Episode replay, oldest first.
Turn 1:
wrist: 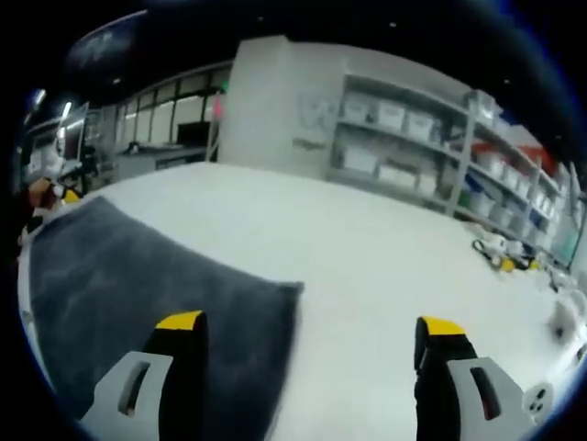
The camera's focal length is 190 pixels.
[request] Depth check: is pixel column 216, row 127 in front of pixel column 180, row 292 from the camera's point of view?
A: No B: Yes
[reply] A
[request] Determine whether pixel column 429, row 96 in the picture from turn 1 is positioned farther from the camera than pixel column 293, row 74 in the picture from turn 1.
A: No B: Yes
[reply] A
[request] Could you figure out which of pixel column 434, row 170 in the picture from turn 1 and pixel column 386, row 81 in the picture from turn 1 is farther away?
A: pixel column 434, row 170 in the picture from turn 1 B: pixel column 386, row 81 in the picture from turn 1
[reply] A
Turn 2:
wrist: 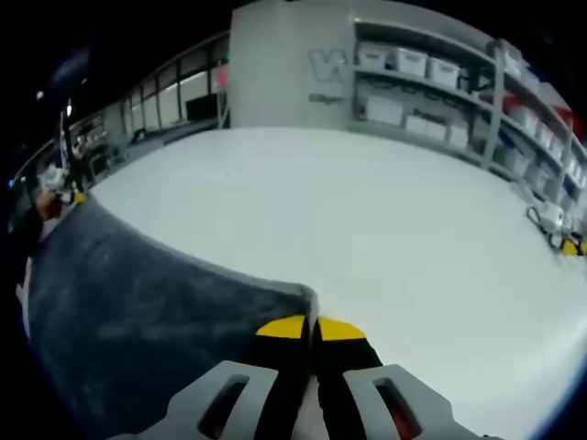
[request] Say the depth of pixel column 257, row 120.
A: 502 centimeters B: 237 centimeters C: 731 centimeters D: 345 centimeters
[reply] B
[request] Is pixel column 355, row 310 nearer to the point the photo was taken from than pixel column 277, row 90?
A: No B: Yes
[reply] B
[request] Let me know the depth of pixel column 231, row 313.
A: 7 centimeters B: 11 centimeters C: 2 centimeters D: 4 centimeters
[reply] B
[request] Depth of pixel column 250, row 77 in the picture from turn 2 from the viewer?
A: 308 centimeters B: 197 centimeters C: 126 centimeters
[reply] B
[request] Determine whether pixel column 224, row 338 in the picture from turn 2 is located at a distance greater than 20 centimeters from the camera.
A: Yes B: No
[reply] B
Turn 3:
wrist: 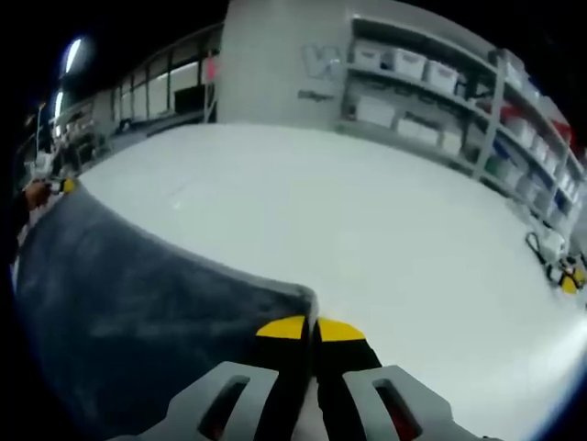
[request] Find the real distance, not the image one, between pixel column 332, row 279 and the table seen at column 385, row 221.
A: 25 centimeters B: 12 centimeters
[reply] B
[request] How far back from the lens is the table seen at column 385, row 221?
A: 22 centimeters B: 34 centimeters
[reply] A
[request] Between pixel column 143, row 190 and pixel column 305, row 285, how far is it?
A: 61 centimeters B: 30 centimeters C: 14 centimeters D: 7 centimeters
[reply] B
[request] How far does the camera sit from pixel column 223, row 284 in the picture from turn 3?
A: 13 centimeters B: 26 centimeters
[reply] A
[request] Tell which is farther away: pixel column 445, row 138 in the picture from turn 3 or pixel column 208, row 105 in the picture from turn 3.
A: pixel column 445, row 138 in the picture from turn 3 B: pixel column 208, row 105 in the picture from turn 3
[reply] B
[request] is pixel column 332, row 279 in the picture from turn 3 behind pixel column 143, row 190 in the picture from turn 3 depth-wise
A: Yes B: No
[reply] B
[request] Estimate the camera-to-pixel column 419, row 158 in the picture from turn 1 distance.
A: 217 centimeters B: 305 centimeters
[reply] A
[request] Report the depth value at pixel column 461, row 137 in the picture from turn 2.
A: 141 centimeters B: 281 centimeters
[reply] A
